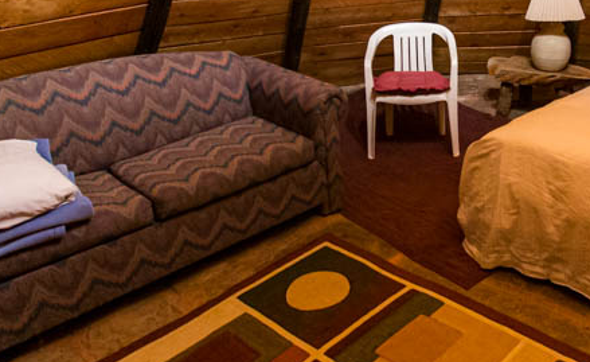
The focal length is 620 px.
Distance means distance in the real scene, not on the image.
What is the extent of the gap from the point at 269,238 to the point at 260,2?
1.46m

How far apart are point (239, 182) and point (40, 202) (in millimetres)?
649

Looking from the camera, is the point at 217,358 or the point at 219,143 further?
the point at 219,143

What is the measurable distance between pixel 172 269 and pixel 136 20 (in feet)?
4.59

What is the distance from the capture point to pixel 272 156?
2491 mm

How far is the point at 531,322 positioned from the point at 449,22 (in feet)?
7.75

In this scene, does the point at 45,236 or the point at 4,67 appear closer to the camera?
the point at 45,236

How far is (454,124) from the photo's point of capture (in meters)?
3.11

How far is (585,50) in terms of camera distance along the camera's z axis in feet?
12.5

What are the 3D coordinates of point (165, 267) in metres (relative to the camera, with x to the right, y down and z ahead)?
(-0.42, 0.29, 2.33)

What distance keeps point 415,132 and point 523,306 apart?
1.68 meters

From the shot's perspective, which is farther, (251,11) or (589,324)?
(251,11)

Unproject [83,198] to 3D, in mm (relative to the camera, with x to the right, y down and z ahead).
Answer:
(-640, 45, 2160)

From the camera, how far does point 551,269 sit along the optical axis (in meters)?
2.05

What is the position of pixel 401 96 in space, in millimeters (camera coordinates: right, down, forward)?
(537, -426, 3072)

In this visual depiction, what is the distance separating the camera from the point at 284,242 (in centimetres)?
259

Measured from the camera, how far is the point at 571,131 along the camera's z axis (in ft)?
6.51

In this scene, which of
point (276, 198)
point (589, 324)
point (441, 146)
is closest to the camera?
point (589, 324)

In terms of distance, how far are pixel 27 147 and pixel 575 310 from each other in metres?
1.91

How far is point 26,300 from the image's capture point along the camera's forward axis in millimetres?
2090

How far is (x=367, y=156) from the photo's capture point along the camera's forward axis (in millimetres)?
3285

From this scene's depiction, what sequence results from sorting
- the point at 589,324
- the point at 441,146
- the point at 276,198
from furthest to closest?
the point at 441,146
the point at 276,198
the point at 589,324

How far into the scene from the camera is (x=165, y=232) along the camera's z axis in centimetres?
230
